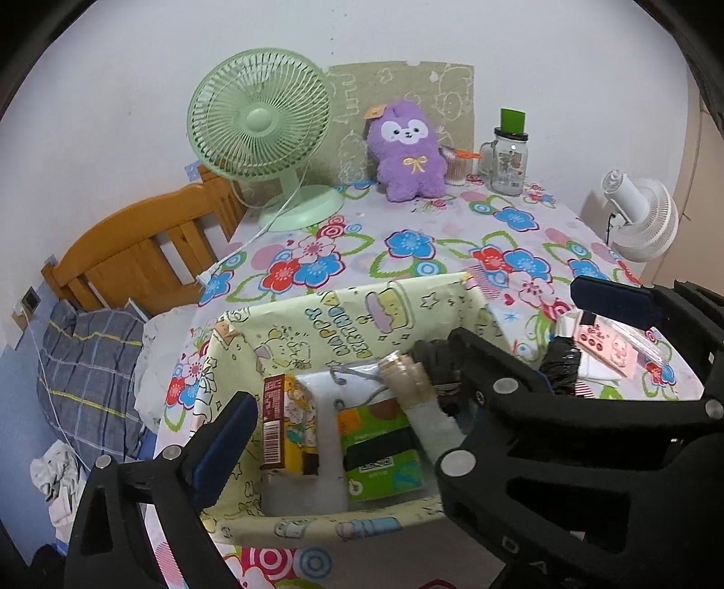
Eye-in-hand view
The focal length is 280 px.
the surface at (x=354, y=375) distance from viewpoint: 25cm
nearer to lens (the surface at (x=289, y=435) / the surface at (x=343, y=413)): the surface at (x=289, y=435)
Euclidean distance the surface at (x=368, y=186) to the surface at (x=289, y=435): 54cm
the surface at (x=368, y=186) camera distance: 57cm
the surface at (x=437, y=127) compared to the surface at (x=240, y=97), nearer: the surface at (x=240, y=97)
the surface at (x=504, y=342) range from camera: 15cm
